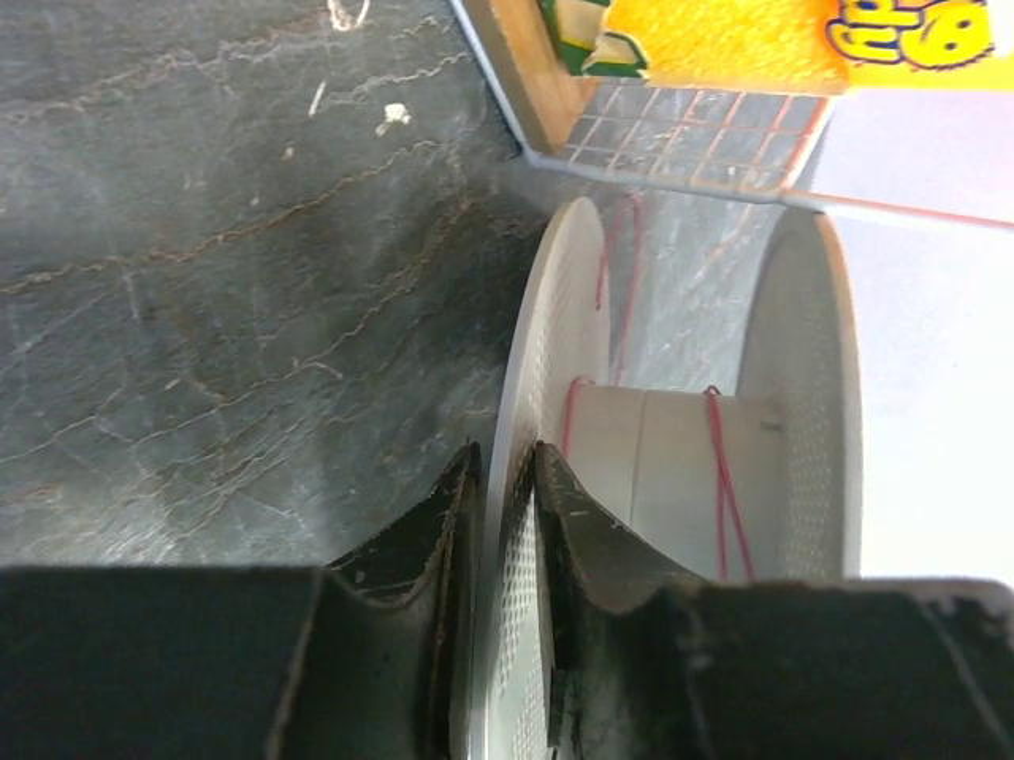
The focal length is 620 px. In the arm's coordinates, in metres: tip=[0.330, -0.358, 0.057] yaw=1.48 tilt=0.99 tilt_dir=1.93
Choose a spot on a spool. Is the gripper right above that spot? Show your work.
Spool: at (639, 452)
Where the gripper would land: (366, 403)
Offset right in the picture ≈ 0.050 m
Offset up in the picture ≈ -0.020 m
Picture right, in the arm's axes = (cos(yaw), sin(yaw)) = (cos(1.48), sin(1.48)) = (0.091, 0.996)
Picture up, in the arm's axes = (-sin(yaw), cos(yaw)) = (-0.996, 0.091)
Move = offset right × picture right + offset up × picture up = 0.050 × (0.091, 0.996) + (-0.020) × (-0.996, 0.091) = (0.024, 0.048) m
New position = tip + move = (0.330, -0.358) + (0.024, 0.048) = (0.354, -0.310) m
Length of the move = √(0.024² + 0.048²) = 0.054 m
Lined up (within 0.02 m)? 0.054 ≥ 0.02, so no
